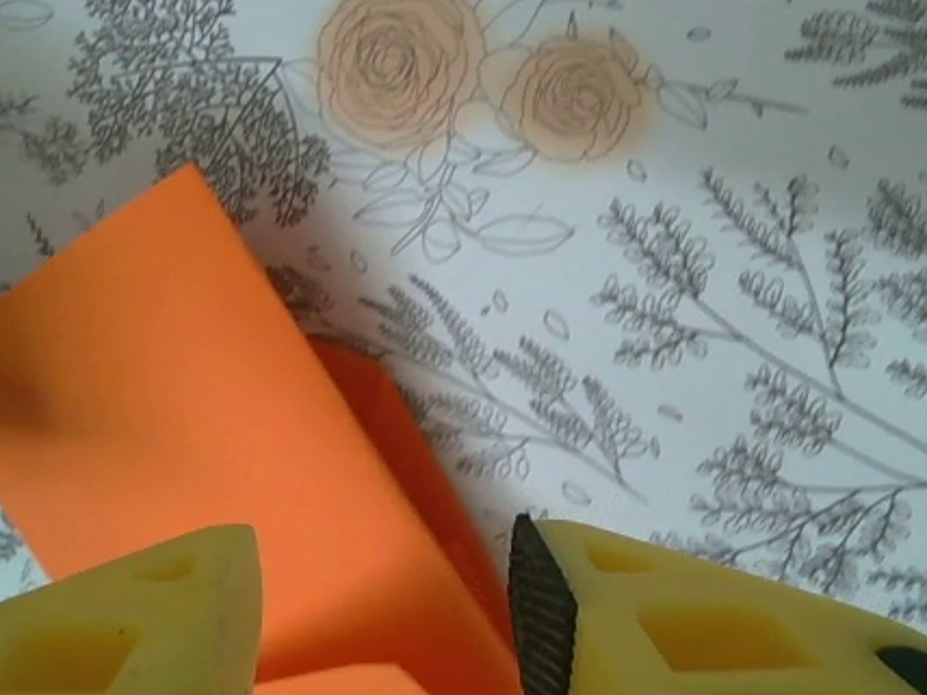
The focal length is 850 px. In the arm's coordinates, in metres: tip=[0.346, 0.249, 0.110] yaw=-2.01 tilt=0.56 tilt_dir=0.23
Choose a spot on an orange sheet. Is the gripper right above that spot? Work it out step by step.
Orange sheet: pixel (141, 399)
Spot straight below the gripper: (548, 397)
Offset right in the image ≈ -0.083 m
Offset up in the image ≈ 0.001 m
Image right, in the arm's axes = (cos(yaw), sin(yaw)) = (cos(-2.01), sin(-2.01)) = (-0.425, -0.905)
Image up, in the arm's axes = (-sin(yaw), cos(yaw)) = (0.905, -0.425)
Move = offset right * image right + offset up * image up = -0.083 * (-0.425, -0.905) + 0.001 * (0.905, -0.425) = (0.036, 0.075) m
New position = tip + move = (0.346, 0.249) + (0.036, 0.075) = (0.382, 0.324) m
Distance to move = sqrt(0.036^2 + 0.075^2) = 0.083 m
Lined up (within 0.02 m)? 0.083 >= 0.02, so no
